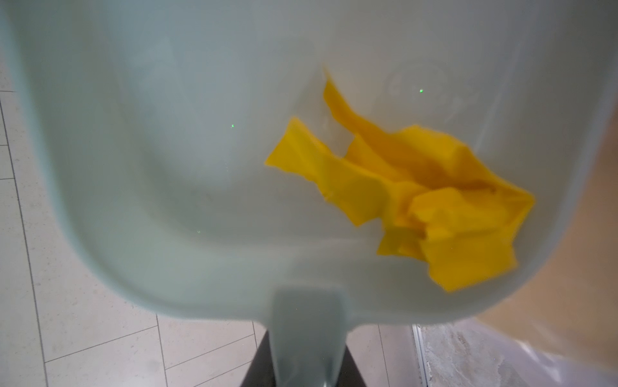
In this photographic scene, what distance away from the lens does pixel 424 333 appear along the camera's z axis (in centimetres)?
41.0

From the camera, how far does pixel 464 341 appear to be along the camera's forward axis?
34.3 centimetres

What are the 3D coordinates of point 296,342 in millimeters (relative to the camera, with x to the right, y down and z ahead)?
(-1, 42, 71)

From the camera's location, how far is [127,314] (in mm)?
288

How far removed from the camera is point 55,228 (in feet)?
0.852

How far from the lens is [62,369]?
257mm

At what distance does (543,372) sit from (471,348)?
80mm

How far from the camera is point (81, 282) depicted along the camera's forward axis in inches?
10.50

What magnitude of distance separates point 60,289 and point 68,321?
0.126ft

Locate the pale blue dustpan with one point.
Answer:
(200, 168)

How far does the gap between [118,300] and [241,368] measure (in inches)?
7.80

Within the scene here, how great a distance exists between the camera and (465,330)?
33.9 centimetres

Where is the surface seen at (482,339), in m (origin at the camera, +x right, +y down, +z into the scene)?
(0.272, 0.185, 0.320)

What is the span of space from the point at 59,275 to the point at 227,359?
0.239m

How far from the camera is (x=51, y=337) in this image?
0.833ft
